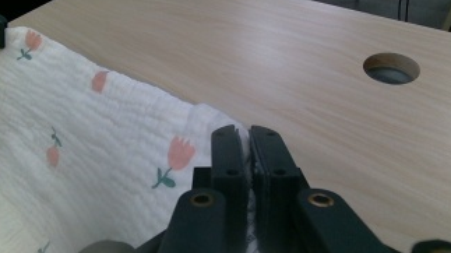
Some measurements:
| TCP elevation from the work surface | 11.4 centimeters. |
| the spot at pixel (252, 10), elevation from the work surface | 0.0 centimeters. |
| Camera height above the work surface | 20.3 centimeters. |
